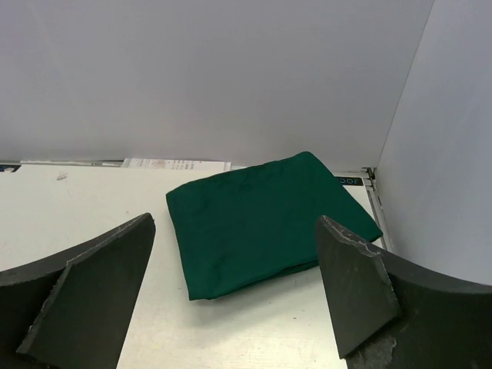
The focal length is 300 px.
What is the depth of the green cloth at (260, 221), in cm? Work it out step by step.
Actual size ≈ 37.3 cm
Endpoints: (179, 247), (348, 194)
Size in pixels = √((348 - 179)² + (247 - 194)²) = 177 px
Distance from the camera = focal length · actual size / size in pixels = 300 · 37.3 / 177 = 63.2 cm
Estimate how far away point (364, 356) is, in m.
0.089
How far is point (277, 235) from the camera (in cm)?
58.9
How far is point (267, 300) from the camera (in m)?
0.562
